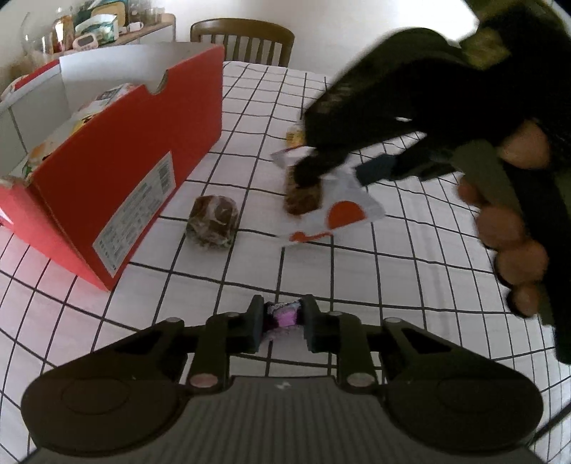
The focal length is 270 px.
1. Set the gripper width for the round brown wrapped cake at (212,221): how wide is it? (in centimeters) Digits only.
3.4
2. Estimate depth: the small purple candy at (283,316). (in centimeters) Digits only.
12.4
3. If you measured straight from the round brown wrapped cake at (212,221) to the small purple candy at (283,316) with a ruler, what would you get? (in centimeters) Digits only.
8.3
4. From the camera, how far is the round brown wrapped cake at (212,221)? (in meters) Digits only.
0.172
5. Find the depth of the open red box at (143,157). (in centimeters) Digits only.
15.0
